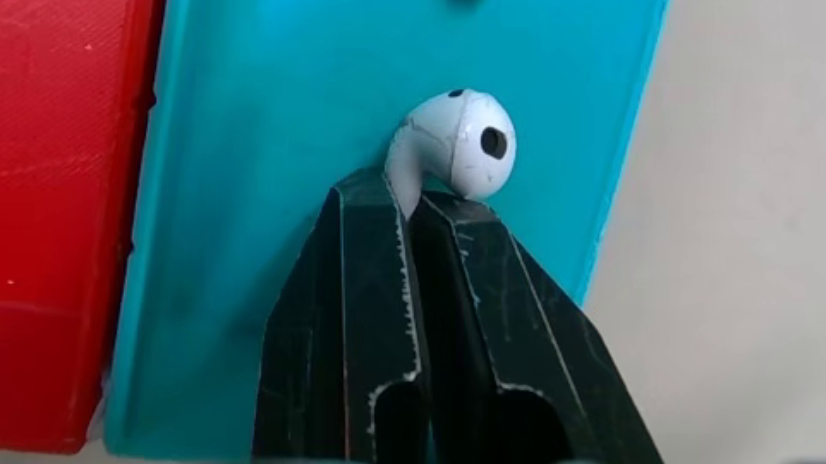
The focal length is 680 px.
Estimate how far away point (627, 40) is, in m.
0.104
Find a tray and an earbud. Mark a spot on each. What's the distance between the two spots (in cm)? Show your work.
Tray: at (316, 14), depth ≈ 9.4 cm
Earbud: at (457, 138), depth ≈ 8.7 cm
Gap across the image ≈ 2.5 cm
Depth gap = 9.4 - 8.7 = 0.7 cm
Total distance = sqrt(gap across the image^2 + depth gap^2) = sqrt(2.5^2 + 0.7^2) = 2.6 cm
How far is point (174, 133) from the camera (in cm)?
8.6
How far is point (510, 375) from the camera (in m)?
0.060
